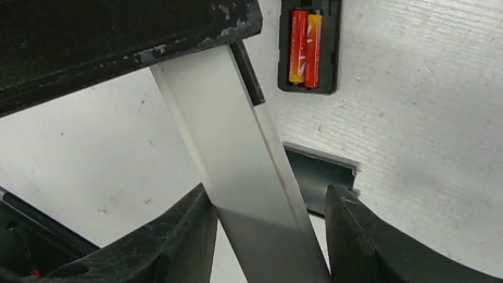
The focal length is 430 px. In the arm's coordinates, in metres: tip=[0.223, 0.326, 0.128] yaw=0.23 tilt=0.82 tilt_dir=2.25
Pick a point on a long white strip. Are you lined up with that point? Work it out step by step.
Long white strip: at (229, 135)
Going straight down, the gripper lands at: (270, 193)
Error right in the picture ≈ 0.002 m
Error up in the picture ≈ 0.024 m
Picture right, in the arm's axes = (cos(yaw), sin(yaw)) = (cos(0.23), sin(0.23)) = (0.974, 0.228)
Picture up, in the arm's axes = (-sin(yaw), cos(yaw)) = (-0.228, 0.974)
Move = error right · picture right + error up · picture up = 0.002 · (0.974, 0.228) + 0.024 · (-0.228, 0.974) = (-0.004, 0.024) m
Goal = tip + move = (0.223, 0.326) + (-0.004, 0.024) = (0.219, 0.350) m
Distance to move = √((-0.004)² + 0.024²) = 0.024 m
Lined up (within 0.02 m)? 0.024 ≥ 0.02, so no
